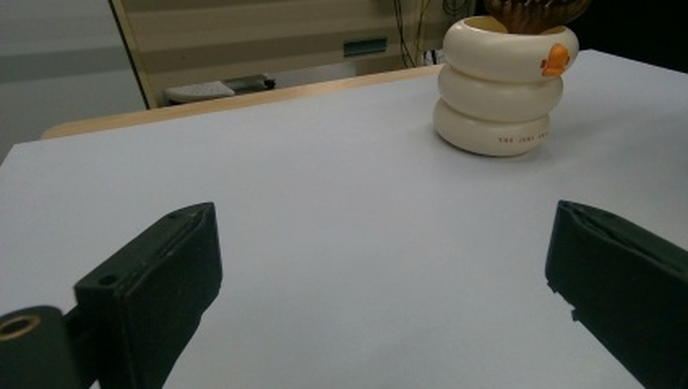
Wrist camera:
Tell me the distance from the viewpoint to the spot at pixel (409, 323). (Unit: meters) ~0.18 meters
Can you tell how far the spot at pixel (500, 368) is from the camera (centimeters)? ~16 centimeters
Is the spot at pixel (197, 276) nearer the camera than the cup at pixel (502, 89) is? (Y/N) Y
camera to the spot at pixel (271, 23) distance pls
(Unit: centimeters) ~133 centimeters
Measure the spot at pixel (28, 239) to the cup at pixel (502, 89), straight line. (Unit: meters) ~0.35 meters
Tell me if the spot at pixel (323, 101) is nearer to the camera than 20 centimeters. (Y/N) N
